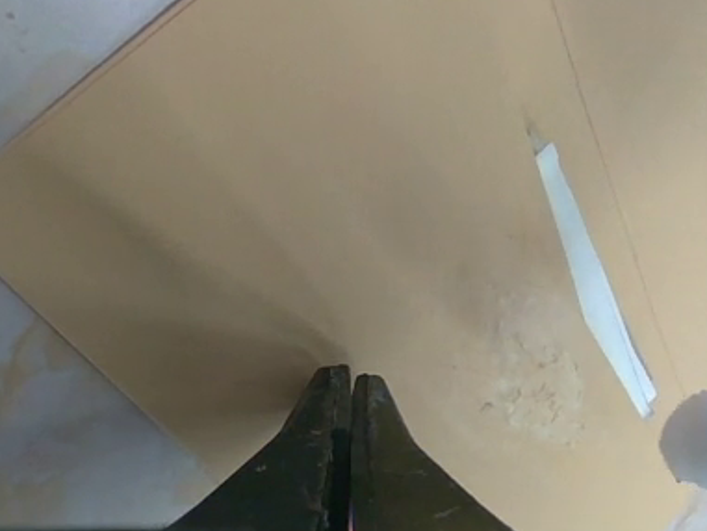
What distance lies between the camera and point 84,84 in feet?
0.356

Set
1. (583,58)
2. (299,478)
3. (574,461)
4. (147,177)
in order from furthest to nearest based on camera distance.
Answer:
1. (574,461)
2. (583,58)
3. (147,177)
4. (299,478)

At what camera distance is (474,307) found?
17.0 cm

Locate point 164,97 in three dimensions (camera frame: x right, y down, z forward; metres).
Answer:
(-0.027, -0.024, 0.116)

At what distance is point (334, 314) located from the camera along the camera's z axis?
14.7cm

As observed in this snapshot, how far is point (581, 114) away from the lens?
0.175 meters

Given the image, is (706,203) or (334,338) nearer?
(334,338)

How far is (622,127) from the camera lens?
18.5 cm

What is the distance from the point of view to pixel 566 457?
0.693ft

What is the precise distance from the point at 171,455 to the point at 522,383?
0.292 ft

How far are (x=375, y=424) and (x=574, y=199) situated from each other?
92mm

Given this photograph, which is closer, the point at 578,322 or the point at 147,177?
the point at 147,177

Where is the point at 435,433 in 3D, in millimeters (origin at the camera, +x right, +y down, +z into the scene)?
(18, 37, 174)

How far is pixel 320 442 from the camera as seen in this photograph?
0.341 ft

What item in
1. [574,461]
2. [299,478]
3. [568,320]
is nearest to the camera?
[299,478]

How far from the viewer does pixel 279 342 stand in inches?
5.55

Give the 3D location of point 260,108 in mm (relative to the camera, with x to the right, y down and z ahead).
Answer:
(-14, -24, 126)

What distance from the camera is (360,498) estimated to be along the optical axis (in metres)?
0.087

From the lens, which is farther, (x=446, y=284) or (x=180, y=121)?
(x=446, y=284)

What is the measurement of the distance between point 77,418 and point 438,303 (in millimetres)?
74

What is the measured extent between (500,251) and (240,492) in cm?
9.8

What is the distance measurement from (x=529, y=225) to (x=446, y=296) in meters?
0.026
